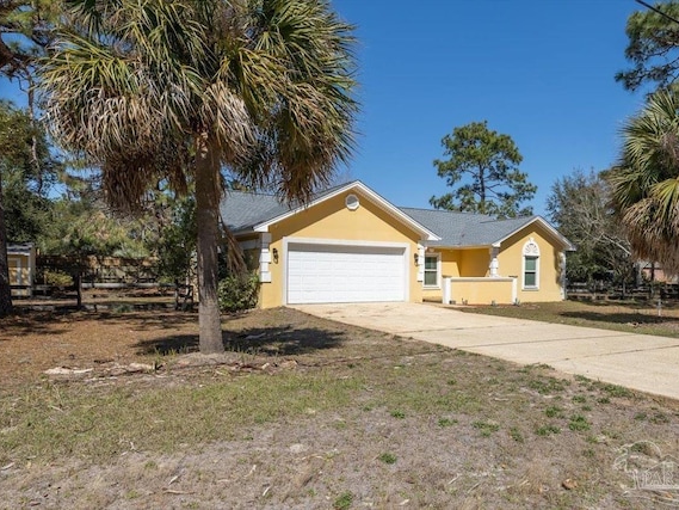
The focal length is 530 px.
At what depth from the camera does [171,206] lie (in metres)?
16.3

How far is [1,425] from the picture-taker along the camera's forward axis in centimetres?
491

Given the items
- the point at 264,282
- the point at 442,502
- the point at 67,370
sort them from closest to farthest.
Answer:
the point at 442,502 < the point at 67,370 < the point at 264,282

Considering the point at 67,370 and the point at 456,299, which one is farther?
the point at 456,299

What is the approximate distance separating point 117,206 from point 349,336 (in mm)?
5486

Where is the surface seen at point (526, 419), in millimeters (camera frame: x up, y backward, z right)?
(-1645, -5238, 1873)

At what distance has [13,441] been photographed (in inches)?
177

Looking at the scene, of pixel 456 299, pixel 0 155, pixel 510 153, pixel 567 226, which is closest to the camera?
pixel 0 155

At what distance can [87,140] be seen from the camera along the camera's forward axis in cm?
642

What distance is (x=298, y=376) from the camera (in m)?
6.87

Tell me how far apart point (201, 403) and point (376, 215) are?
1430 cm

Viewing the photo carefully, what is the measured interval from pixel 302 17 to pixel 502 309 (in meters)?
13.8

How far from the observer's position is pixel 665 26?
64.4ft

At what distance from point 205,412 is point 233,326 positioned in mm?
7850

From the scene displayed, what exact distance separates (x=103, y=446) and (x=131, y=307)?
13434 mm

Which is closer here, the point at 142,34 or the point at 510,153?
the point at 142,34

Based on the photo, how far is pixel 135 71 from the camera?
6.53 m

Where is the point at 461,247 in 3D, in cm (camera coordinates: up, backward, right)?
(32, -2334, 541)

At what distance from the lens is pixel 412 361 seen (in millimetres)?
8289

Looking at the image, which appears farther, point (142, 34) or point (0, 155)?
point (0, 155)

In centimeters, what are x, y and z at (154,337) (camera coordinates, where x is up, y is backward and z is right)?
(-169, -1090, -380)

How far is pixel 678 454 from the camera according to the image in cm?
441

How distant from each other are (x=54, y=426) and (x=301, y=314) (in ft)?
34.9
